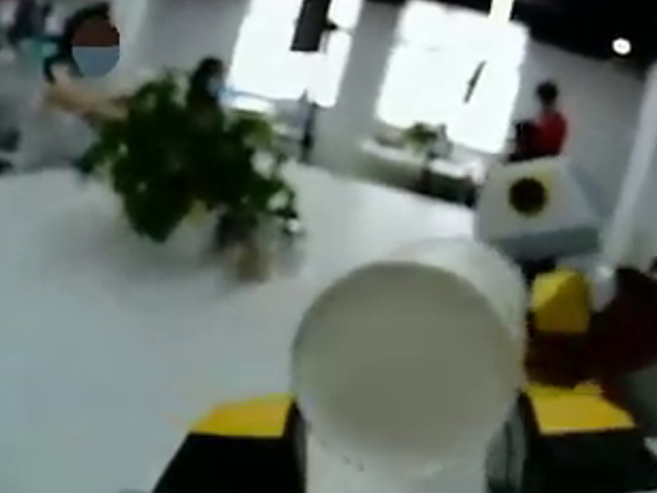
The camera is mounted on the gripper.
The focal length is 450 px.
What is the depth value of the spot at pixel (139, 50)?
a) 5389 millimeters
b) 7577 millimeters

a)

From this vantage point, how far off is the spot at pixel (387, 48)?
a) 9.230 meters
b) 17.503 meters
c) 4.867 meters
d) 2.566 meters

c)

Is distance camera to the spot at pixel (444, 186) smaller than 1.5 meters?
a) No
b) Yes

a)

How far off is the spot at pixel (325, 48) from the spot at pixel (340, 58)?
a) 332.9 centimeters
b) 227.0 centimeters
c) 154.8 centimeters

a)

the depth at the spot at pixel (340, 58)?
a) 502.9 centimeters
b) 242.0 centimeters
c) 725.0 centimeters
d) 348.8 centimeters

a)

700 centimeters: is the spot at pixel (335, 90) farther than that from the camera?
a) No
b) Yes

a)

